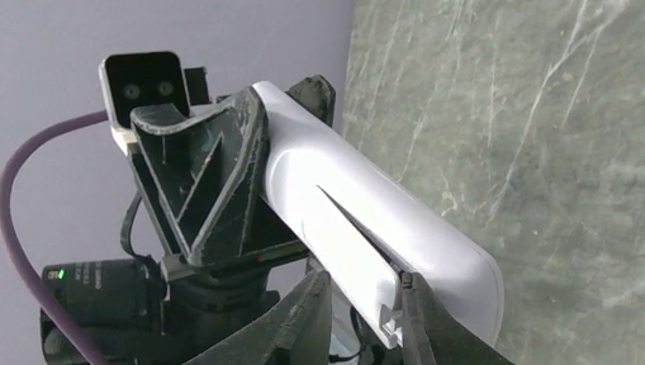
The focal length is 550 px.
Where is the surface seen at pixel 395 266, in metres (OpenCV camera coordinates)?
(0.022, 0.025, 0.161)

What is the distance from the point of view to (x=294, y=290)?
125 mm

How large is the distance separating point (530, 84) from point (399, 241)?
24.3cm

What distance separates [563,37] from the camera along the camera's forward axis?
331 mm

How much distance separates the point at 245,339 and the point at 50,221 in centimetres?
58.8

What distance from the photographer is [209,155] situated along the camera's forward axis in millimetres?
230

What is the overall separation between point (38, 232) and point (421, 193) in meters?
0.412

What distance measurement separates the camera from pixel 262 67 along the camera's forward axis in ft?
2.177

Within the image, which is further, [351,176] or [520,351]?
[520,351]

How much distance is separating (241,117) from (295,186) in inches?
1.26

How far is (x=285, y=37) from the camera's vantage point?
0.666 meters

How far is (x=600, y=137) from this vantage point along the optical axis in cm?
29.6

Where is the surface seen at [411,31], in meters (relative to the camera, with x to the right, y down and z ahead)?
(0.084, -0.141, 0.515)

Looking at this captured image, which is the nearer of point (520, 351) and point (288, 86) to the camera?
point (520, 351)

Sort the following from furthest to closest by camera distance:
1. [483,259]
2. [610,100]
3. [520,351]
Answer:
[520,351]
[610,100]
[483,259]

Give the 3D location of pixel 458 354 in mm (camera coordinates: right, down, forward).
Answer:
(21, 27, 83)

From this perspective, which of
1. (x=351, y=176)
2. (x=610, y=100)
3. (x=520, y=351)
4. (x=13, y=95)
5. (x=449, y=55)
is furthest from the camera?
(x=13, y=95)

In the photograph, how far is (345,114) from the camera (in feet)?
2.146

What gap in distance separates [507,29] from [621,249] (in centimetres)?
18.0

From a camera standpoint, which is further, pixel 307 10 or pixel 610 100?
pixel 307 10

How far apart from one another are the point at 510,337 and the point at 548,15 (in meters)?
0.213

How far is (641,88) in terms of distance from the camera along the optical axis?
0.274 m

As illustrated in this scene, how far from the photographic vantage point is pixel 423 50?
1.613 ft
